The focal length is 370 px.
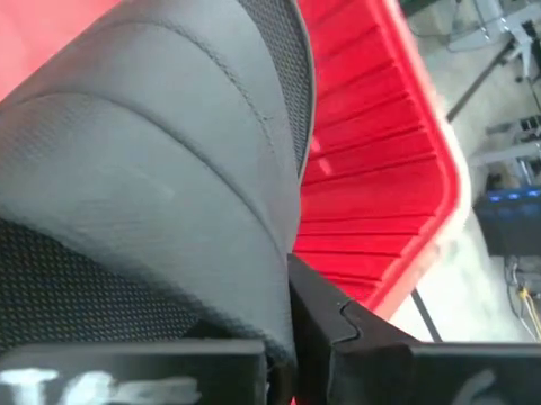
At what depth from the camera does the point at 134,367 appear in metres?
0.034

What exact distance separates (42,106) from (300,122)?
0.257ft

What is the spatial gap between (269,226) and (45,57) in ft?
1.178

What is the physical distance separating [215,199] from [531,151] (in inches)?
128.18

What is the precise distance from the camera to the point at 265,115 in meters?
0.098

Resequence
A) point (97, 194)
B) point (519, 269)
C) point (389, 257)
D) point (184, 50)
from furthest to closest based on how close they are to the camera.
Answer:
point (519, 269), point (389, 257), point (184, 50), point (97, 194)

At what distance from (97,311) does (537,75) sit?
517.1 cm

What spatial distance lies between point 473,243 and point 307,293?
3087mm

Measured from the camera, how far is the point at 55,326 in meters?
0.096

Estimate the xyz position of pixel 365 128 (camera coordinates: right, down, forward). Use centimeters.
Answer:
(9.6, -7.5, 38.1)

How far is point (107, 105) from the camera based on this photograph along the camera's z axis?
0.223 feet

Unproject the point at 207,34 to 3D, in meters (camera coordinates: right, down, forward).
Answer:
(-0.015, -0.041, 0.088)

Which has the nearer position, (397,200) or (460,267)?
(397,200)

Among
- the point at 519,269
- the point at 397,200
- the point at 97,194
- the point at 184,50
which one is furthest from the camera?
the point at 519,269

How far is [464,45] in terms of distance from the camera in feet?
8.463

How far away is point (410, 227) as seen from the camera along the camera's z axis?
0.317 meters

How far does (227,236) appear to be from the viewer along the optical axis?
0.072m

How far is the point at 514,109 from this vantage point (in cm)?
370.0

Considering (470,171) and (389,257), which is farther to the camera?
(470,171)

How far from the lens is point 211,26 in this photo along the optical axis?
0.293 ft

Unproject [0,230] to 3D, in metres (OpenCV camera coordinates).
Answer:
(-0.063, 0.006, 0.080)

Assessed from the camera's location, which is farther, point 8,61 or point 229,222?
point 8,61

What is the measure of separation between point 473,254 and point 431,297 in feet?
2.220
